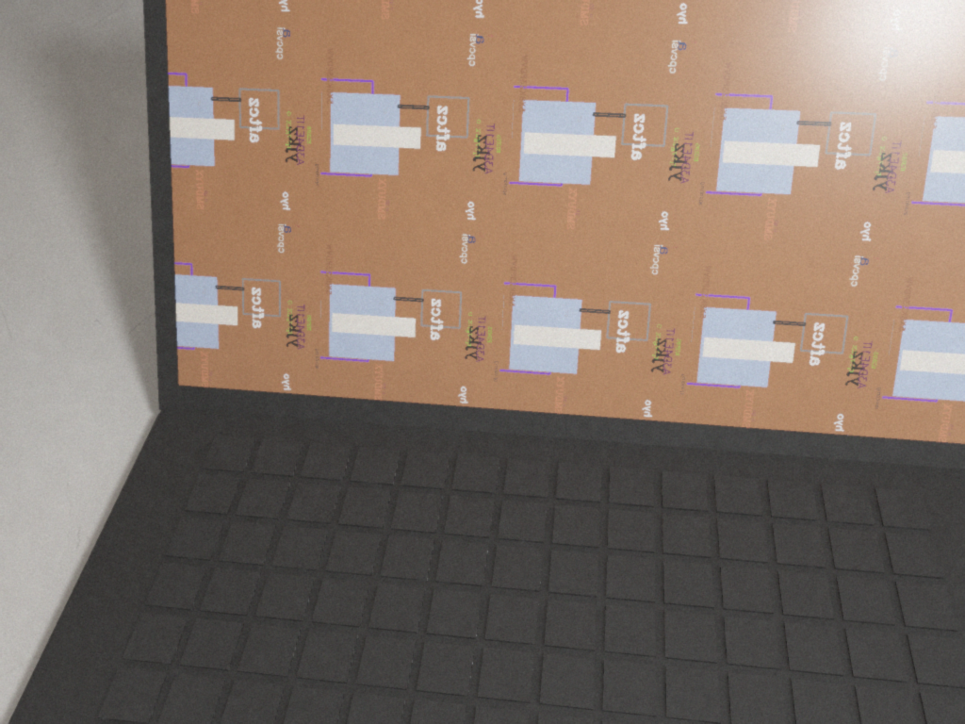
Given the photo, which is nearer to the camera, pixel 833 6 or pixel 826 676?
pixel 826 676

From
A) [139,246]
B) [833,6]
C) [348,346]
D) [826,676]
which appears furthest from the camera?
[139,246]

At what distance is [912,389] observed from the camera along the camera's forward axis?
0.327m

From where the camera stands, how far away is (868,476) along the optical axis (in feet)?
1.085

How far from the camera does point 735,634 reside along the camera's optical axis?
11.33 inches

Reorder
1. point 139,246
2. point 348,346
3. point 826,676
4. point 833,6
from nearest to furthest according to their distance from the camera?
1. point 826,676
2. point 833,6
3. point 348,346
4. point 139,246

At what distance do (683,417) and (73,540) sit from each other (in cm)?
23.1

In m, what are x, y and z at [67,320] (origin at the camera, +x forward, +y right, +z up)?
(0.418, -0.192, 0.019)

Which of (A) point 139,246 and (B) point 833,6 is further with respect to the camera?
(A) point 139,246

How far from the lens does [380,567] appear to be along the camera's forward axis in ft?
1.015

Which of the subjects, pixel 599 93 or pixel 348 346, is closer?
pixel 599 93

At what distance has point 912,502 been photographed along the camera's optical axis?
321 mm

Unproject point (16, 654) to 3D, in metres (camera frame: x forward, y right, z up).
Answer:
(0.303, -0.156, -0.098)

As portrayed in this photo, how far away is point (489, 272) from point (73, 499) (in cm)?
18.2

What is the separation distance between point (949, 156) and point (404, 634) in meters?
0.244

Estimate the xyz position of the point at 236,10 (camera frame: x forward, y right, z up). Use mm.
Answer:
(325, -89, 126)

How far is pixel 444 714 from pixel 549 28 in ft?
0.749

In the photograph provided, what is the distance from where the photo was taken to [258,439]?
13.78 inches

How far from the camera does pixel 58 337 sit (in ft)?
1.347

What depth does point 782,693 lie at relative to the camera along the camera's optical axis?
274 millimetres

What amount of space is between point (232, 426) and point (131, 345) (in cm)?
8.4

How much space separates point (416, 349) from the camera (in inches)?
13.59

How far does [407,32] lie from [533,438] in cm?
15.5
